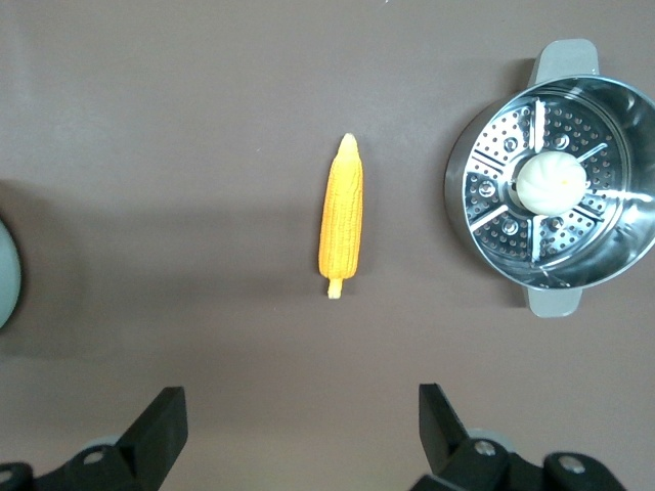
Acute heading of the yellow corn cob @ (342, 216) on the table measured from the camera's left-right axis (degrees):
86°
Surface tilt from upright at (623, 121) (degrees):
13°
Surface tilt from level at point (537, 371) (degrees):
0°
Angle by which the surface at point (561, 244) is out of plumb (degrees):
88°
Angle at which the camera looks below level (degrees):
78°
